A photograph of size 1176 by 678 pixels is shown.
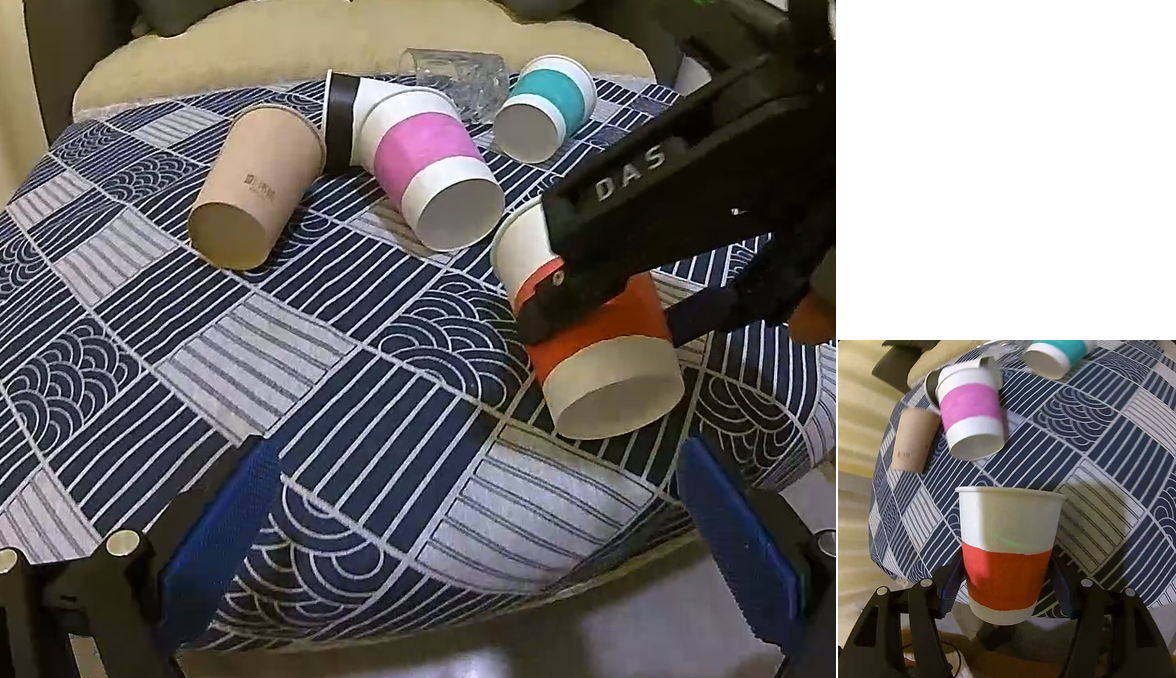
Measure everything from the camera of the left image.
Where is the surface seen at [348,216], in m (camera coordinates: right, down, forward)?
(-0.046, -0.078, 0.310)

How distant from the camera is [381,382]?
0.719ft

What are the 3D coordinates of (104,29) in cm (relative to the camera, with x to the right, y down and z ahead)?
(-64.0, -57.3, 68.2)

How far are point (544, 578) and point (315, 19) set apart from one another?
0.984 meters

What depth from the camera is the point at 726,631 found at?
45.8cm

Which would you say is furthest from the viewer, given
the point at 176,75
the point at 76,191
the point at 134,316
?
the point at 176,75

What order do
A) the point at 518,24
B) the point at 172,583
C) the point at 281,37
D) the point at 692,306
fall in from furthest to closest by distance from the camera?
the point at 518,24 → the point at 281,37 → the point at 692,306 → the point at 172,583

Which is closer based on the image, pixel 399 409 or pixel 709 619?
pixel 399 409

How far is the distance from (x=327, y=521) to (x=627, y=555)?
0.150m

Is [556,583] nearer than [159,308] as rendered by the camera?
Yes

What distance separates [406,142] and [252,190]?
0.298ft

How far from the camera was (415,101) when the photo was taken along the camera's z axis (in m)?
0.281

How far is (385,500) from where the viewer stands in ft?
0.595

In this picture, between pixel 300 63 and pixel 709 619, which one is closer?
pixel 709 619

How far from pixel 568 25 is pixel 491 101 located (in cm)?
67.6

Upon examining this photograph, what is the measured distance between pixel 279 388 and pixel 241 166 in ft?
0.409

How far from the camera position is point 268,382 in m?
0.218

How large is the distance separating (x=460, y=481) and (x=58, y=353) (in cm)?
22.2

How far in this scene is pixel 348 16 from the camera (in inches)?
33.65

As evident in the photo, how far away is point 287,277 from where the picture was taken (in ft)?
0.881

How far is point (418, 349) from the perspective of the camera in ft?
0.767

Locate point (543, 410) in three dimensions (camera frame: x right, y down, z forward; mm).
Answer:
(54, 31, 211)

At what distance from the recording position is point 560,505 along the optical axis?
7.12 inches
